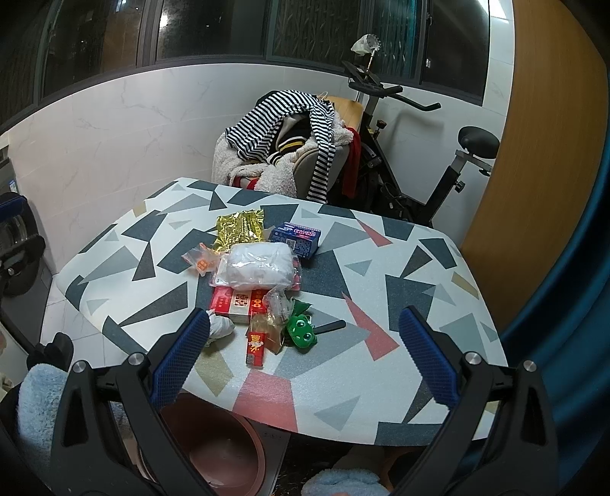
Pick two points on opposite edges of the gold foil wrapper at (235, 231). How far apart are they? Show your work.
Actual span ≈ 10.7 cm
Edges: (216, 234), (263, 227)
Span in the image = sqrt((263 - 216)^2 + (234 - 227)^2) = 48 px
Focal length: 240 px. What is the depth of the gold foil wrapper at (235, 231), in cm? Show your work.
Depth = focal length * actual span / span in the image = 240 * 10.7 / 48 = 53.5 cm
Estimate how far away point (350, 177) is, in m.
1.06
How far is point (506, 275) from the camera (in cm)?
47.2
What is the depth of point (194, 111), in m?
0.97
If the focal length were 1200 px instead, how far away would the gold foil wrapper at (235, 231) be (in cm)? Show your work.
Depth = focal length * actual span / span in the image = 1200 * 10.7 / 48 = 267.5 cm
